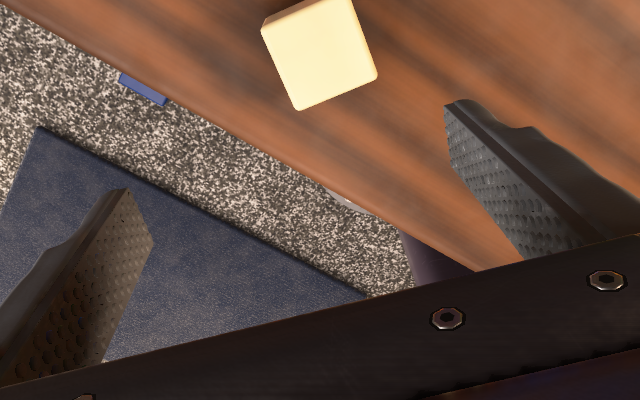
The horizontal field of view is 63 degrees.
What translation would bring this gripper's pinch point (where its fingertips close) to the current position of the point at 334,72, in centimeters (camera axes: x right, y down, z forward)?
(1.9, -7.5, 15.7)

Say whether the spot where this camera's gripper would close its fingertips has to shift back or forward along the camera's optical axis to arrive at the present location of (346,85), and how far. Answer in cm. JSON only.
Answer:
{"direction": "forward", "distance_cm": 16.1}

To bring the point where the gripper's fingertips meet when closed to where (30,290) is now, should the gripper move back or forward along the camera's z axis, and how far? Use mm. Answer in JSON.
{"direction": "back", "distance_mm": 57}

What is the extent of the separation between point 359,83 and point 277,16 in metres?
0.069

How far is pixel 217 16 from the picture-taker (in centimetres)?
37.2

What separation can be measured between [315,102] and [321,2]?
0.206 ft

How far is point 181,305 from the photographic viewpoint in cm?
130.8

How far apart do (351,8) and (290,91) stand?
6.5cm

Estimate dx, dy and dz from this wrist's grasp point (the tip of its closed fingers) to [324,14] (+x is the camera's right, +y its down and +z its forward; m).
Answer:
(0.013, -0.107, 0.141)

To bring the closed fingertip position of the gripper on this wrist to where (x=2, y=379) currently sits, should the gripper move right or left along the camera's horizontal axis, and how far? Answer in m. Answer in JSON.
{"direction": "left", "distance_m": 0.051}

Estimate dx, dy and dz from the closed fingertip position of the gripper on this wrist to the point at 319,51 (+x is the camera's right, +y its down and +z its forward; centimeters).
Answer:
(0.9, -8.7, 15.1)

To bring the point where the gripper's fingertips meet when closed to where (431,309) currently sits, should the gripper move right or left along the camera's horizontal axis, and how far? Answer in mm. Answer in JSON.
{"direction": "right", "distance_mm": 25}

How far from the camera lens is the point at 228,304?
4.301 feet

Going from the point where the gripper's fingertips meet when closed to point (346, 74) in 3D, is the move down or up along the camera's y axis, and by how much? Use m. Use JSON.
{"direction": "up", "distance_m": 0.074}

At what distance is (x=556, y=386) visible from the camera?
54mm

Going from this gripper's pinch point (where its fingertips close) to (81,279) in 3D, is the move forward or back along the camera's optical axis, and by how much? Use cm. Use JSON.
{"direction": "back", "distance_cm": 4.9}

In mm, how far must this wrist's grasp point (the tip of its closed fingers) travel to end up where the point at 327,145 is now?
235

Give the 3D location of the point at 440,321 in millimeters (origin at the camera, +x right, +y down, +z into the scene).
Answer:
(15, 16, 68)

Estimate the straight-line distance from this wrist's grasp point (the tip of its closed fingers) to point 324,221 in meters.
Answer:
1.059

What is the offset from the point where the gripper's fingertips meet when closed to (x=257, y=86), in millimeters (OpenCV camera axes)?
(-37, -77, 210)
